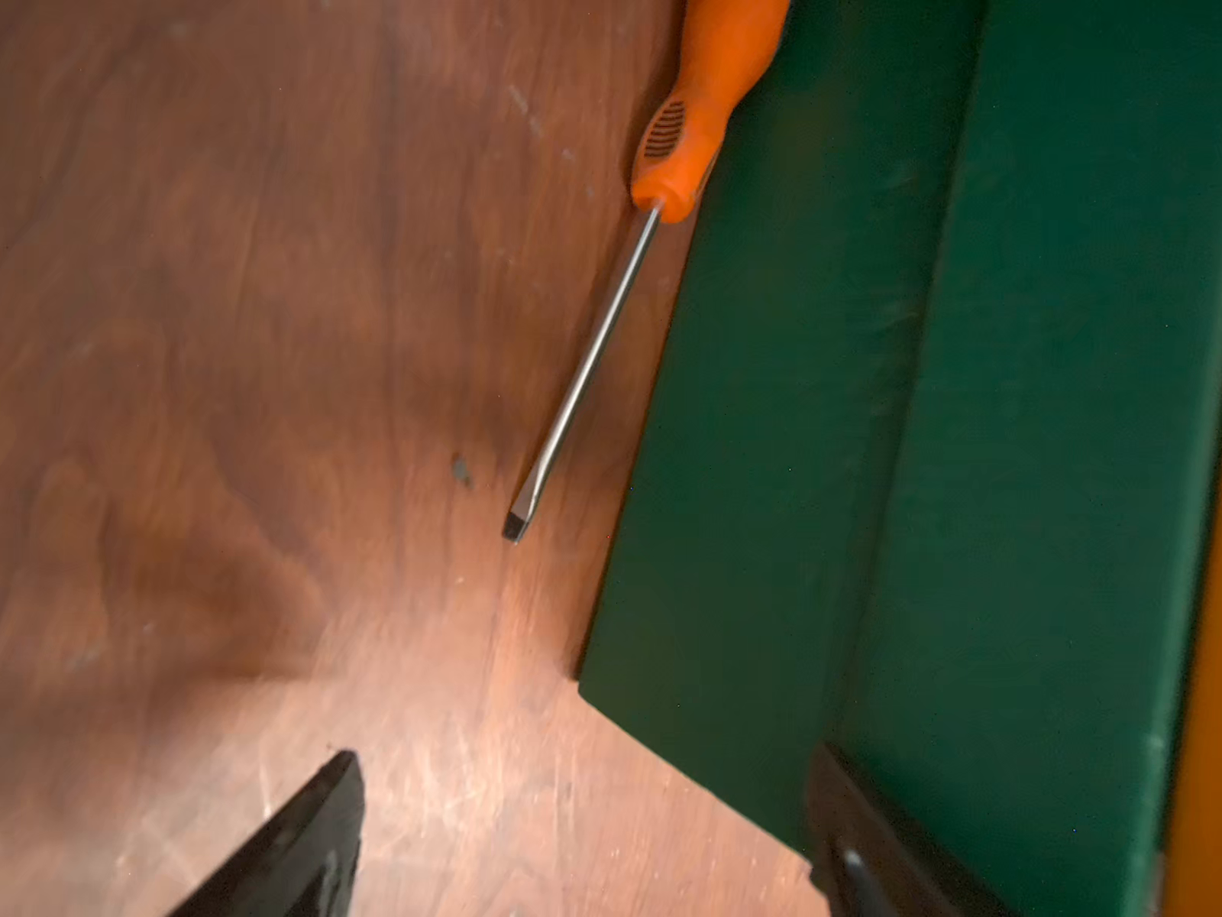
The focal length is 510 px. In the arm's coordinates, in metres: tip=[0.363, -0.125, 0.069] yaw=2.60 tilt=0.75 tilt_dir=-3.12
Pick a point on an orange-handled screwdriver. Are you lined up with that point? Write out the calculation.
Orange-handled screwdriver: pixel (731, 30)
Going straight down, the gripper lands at: (470, 657)
Error right in the picture ~ 0.069 m
Error up in the picture ~ 0.158 m
Picture right, in the arm's axes = (cos(yaw), sin(yaw)) = (cos(2.60), sin(2.60)) = (-0.857, 0.516)
Picture up, in the arm's axes = (-sin(yaw), cos(yaw)) = (-0.516, -0.857)
Move = error right * picture right + error up * picture up = 0.069 * (-0.857, 0.516) + 0.158 * (-0.516, -0.857) = (-0.141, -0.100) m
Goal = tip + move = (0.363, -0.125) + (-0.141, -0.100) = (0.222, -0.225) m
Distance to move = sqrt((-0.141)**2 + (-0.100)**2) = 0.173 m
Lined up (within 0.02 m)? 0.173 >= 0.02, so no
